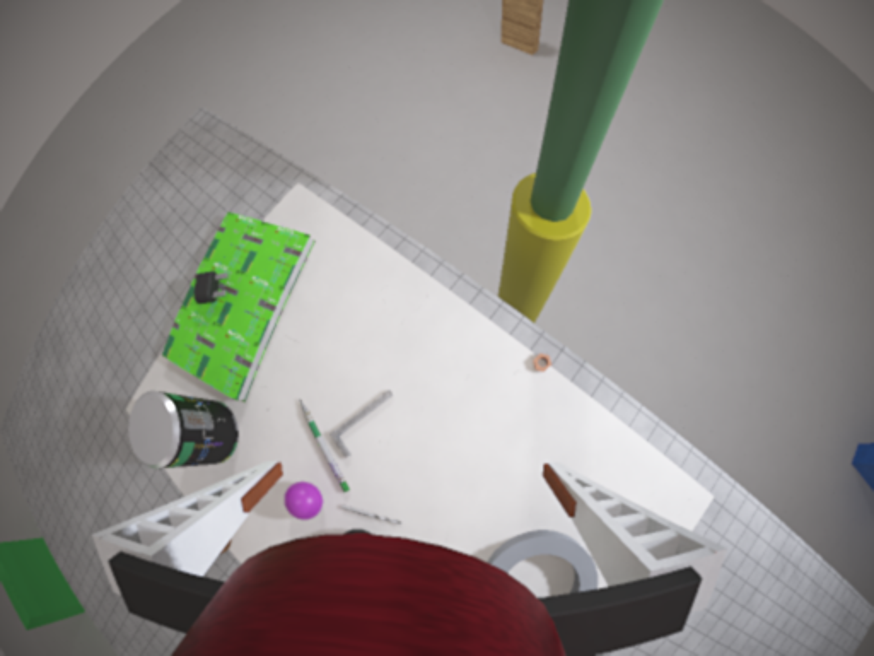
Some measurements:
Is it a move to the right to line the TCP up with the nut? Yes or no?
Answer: yes
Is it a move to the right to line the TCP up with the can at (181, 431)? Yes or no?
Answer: no
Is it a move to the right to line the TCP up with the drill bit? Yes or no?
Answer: no
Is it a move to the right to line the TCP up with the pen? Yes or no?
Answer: no
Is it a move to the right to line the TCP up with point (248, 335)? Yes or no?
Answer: no
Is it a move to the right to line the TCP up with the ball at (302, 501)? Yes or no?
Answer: no
